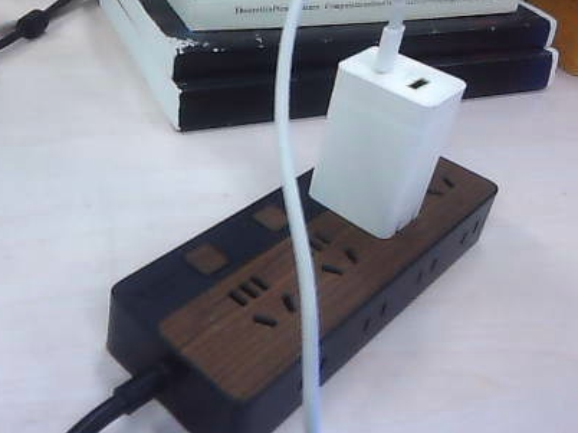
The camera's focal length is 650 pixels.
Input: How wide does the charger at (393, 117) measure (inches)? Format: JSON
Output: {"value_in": 1.8}
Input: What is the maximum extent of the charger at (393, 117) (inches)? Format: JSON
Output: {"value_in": 2.8}
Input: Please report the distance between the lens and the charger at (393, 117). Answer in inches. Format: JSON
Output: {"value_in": 9.9}
